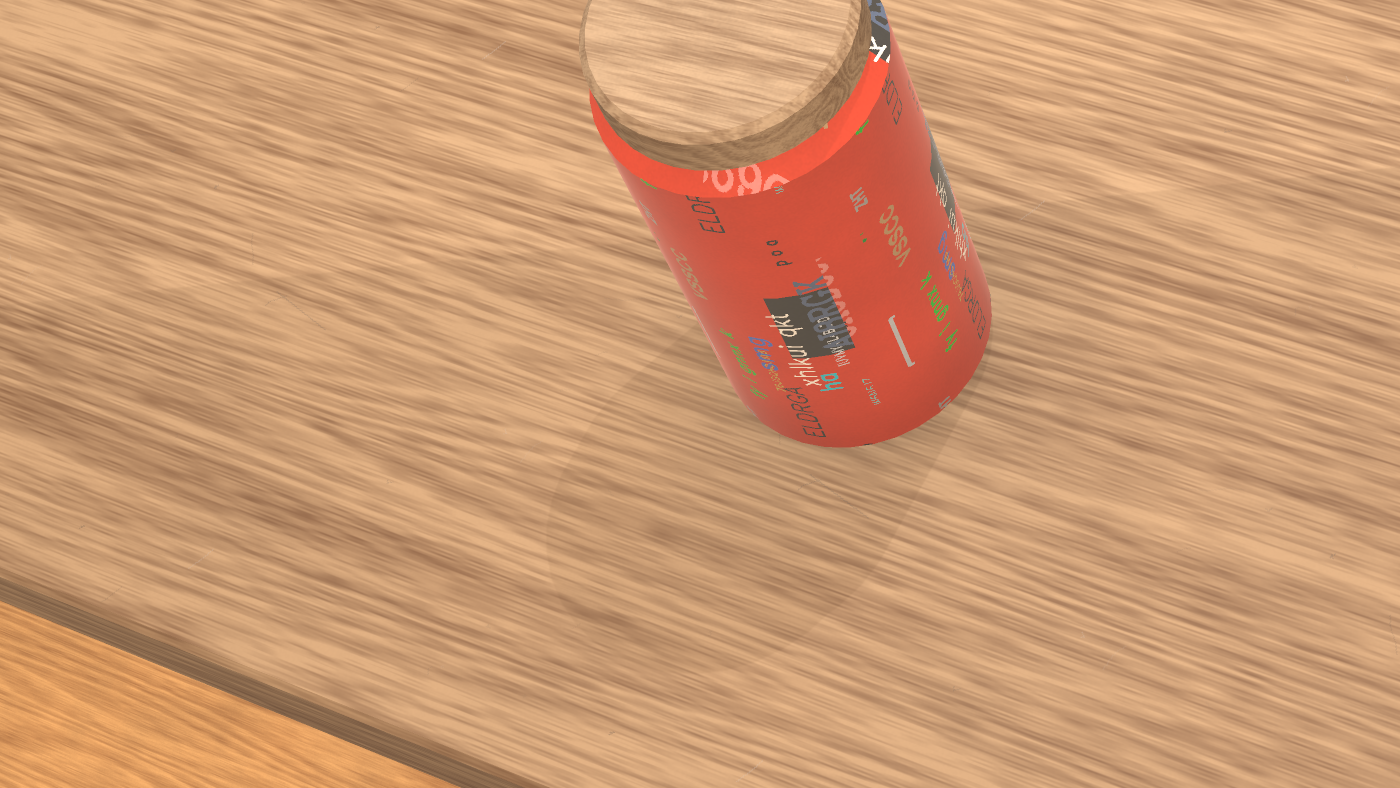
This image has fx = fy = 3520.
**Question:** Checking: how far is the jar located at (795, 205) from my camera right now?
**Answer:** around 79.8 centimetres

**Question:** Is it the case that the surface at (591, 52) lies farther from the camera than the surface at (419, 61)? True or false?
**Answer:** false

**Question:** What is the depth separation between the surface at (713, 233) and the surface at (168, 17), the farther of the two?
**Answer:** around 22.2 centimetres

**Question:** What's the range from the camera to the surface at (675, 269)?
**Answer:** around 84.6 centimetres

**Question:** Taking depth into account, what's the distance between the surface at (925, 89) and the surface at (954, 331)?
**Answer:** around 9.8 centimetres

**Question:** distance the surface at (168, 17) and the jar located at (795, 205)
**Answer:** around 30.0 centimetres

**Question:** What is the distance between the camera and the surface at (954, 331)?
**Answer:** around 87.7 centimetres

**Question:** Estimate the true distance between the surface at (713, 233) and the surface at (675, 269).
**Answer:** around 4.0 centimetres

